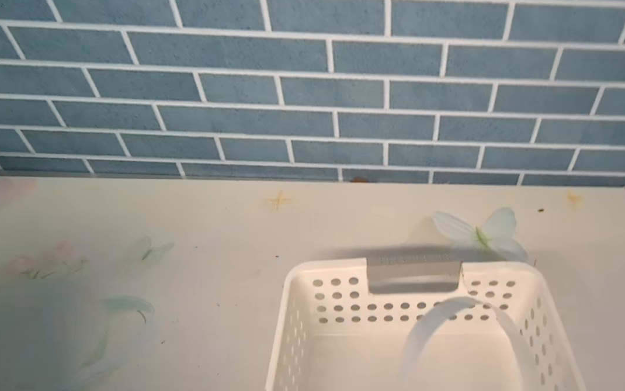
How far off is the surface at (118, 262) from whoever took this picture? [cm]
Answer:
49.0
How far off is the surface at (350, 362) from whoever took this picture? [cm]
Answer:
36.3
How far off is the surface at (33, 15) from whoever took this picture? [cm]
Answer:
50.5
How far off is the surface at (46, 272) from whoever took this picture? [cm]
Answer:
49.4
How far off is the surface at (526, 286) from whoever took this picture? [cm]
Answer:
30.6
How far off is the surface at (98, 357) from whoever took this picture? [cm]
Answer:
40.8
How far from the camera would you say the surface at (558, 93) is? [cm]
Answer:
40.4
Tell me the distance between the surface at (558, 93) and the surface at (33, 15). [cm]
Answer:
58.6
